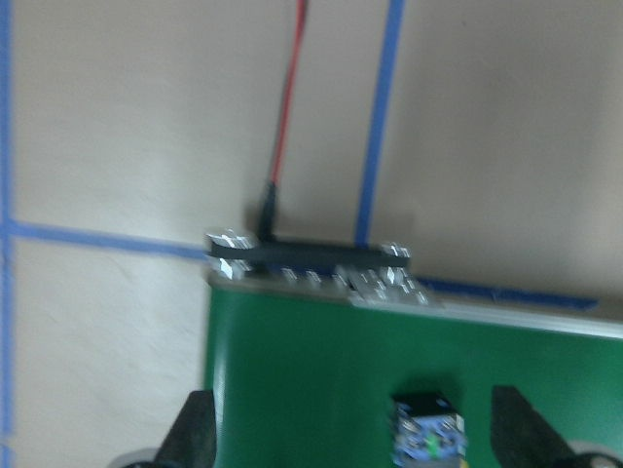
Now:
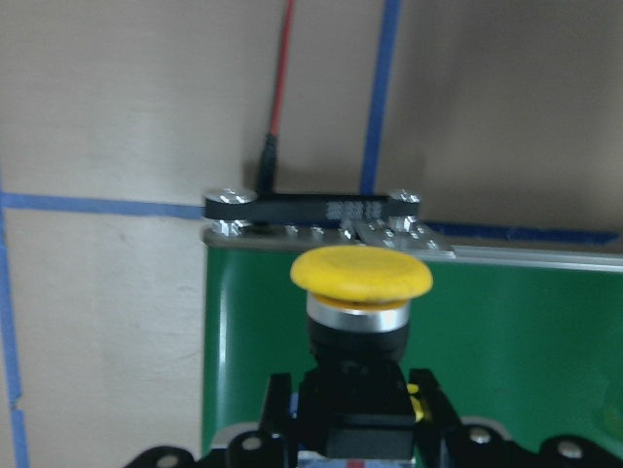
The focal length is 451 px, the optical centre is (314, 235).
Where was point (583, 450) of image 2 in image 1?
on the gripper
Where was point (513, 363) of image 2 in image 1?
hidden
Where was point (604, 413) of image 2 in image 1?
out of view
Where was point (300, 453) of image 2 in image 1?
out of view
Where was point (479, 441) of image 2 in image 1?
on the gripper
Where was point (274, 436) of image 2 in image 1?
on the gripper
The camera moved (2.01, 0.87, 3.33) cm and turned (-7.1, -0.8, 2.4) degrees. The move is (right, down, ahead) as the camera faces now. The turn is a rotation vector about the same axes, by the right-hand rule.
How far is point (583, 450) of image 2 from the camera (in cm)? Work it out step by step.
Match in image 1: it moves with the camera, so can't triangulate
Depth ~ 10.2 cm
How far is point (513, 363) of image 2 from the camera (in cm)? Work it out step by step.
Match in image 1: hidden, so can't triangulate
Depth ~ 26.6 cm
